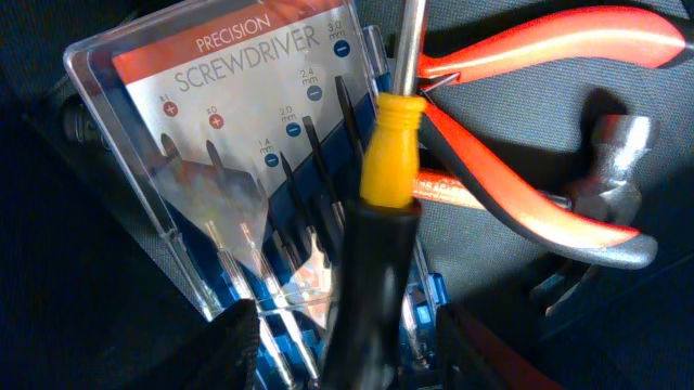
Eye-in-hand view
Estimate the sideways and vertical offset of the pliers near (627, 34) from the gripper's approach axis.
Shift 7.7 cm right and 7.0 cm up.
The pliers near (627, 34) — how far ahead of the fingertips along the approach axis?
3.5 cm from the fingertips.
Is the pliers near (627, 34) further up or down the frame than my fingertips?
The pliers near (627, 34) is further up in the frame.
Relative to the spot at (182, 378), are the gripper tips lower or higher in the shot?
In the shot, the gripper tips appear higher than the spot at (182, 378).
